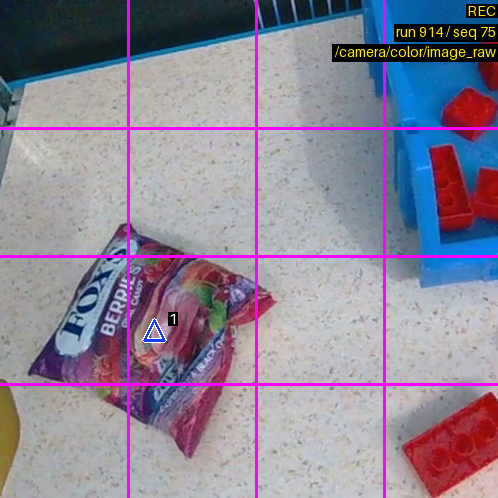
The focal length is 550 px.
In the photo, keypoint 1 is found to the left of the gripper.
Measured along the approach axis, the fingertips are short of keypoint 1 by 231 millimetres.
